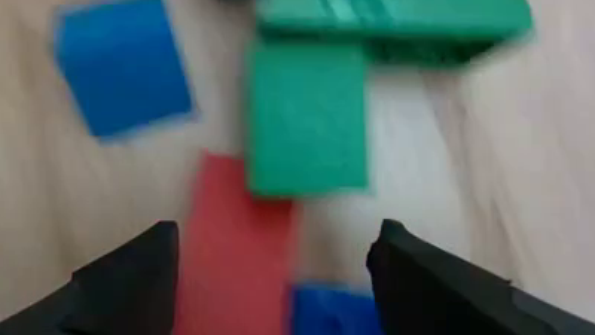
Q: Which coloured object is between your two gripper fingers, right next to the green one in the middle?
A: The red block
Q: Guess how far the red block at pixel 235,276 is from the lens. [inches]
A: about 4.4 inches
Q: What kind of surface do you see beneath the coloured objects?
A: A light, wood-look surface
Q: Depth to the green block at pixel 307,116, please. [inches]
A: about 4.6 inches
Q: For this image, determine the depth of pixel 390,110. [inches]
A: about 5.5 inches
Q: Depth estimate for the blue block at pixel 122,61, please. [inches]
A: about 4.8 inches
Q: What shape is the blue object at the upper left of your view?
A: It looks like a cube, with a roughly square face.
